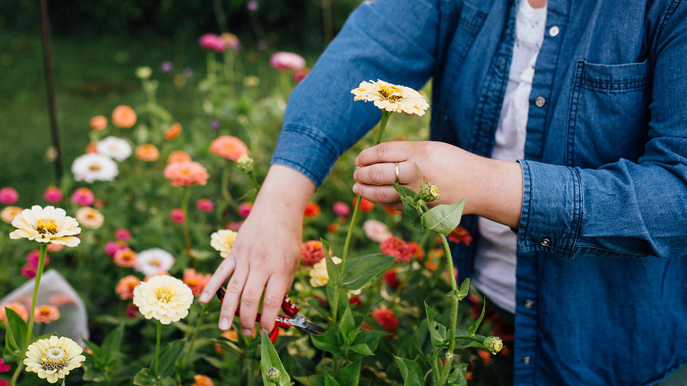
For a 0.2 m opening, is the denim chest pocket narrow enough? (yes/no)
yes
